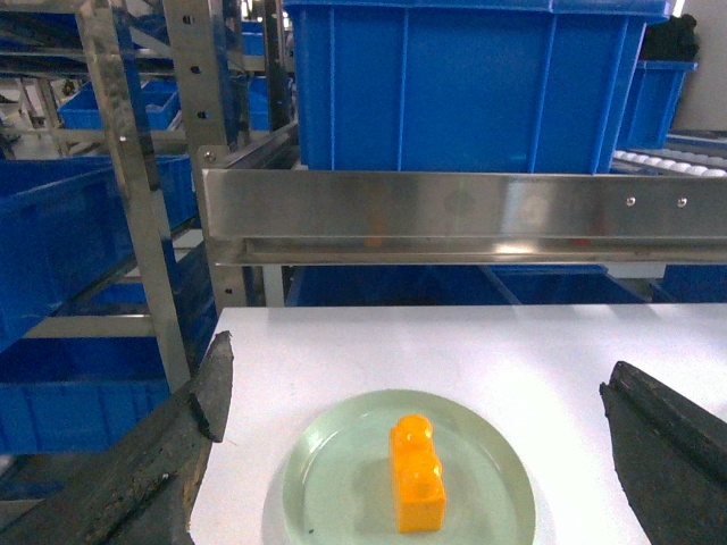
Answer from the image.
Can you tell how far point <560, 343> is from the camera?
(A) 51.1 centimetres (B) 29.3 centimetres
A
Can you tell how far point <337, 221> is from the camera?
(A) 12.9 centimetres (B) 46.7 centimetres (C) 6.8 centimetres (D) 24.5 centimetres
B
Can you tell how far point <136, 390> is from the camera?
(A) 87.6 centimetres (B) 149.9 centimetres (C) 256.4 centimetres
A
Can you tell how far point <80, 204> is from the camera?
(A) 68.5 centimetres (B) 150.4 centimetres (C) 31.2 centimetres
A
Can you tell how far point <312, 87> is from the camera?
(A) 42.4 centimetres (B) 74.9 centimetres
A
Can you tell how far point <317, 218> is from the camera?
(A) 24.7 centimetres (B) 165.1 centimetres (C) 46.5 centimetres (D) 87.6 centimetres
C
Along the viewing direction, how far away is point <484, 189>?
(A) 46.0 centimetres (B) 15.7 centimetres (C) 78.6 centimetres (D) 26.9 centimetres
A
